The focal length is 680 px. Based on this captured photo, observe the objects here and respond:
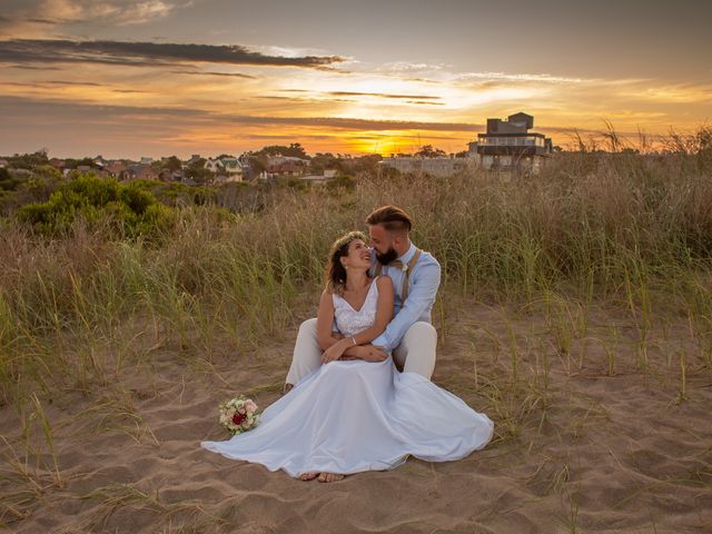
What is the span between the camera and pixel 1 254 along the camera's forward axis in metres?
6.91

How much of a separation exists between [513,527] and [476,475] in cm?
47

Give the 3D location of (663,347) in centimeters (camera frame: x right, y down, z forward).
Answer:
(241, 63, 533)

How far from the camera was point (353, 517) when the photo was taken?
3363 millimetres

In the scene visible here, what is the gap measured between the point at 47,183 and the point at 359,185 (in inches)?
376

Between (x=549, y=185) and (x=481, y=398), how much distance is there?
425 cm

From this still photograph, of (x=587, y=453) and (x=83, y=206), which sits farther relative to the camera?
(x=83, y=206)

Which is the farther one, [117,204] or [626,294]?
[117,204]

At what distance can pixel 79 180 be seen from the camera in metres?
12.0

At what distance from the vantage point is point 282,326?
20.2 feet

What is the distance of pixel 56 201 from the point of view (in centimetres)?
1135

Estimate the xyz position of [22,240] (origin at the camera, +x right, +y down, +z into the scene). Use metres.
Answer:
(-3.72, -0.29, 7.59)

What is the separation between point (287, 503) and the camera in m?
3.50

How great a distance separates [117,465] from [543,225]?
486cm

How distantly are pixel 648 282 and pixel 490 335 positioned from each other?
1754mm

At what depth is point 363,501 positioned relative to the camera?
3.48m

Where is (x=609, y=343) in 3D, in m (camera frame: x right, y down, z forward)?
(2.03, 0.61, 5.45)

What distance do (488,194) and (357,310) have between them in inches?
147

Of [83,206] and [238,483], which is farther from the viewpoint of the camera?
[83,206]

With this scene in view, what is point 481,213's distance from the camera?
296 inches

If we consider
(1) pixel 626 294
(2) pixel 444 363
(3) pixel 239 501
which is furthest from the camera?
(1) pixel 626 294

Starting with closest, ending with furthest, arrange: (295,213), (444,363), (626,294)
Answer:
(444,363) < (626,294) < (295,213)

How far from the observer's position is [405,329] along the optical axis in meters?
4.62
